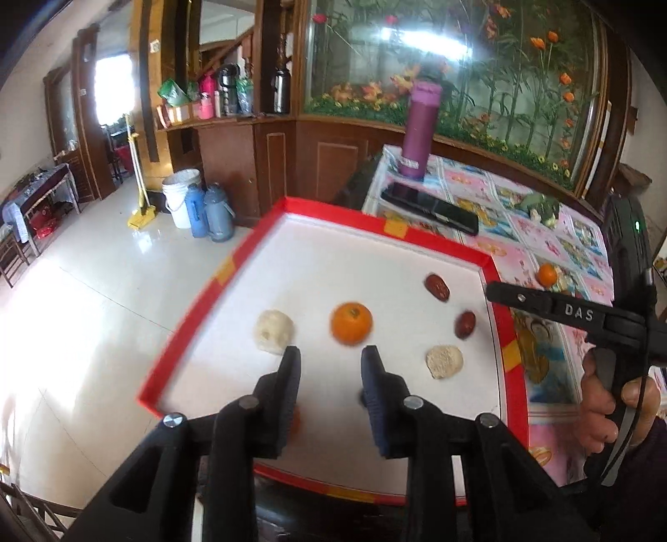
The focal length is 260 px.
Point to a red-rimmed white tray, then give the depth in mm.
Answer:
(498, 317), 218 mm

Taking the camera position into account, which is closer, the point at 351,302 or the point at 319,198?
the point at 351,302

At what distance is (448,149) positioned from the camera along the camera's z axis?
1.09 meters

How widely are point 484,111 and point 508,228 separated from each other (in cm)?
114.1

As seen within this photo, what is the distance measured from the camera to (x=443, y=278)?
0.26 meters

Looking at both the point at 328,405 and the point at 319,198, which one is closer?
the point at 328,405

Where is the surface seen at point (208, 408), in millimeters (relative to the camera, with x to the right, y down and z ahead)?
(-81, 81, 144)

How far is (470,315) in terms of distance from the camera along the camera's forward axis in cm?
20.7

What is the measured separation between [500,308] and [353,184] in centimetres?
34.8

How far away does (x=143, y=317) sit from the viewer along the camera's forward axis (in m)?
1.08

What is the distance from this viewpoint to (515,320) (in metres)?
0.24

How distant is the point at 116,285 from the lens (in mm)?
1206

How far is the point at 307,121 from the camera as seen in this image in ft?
3.93

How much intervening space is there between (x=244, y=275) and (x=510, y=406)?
26.2 cm

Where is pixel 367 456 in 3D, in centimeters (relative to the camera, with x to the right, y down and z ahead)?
(2.4, 10.7, 13.6)

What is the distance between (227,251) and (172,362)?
1.45m

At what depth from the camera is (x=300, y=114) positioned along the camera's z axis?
120.8cm

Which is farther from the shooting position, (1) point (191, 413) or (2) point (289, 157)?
(2) point (289, 157)
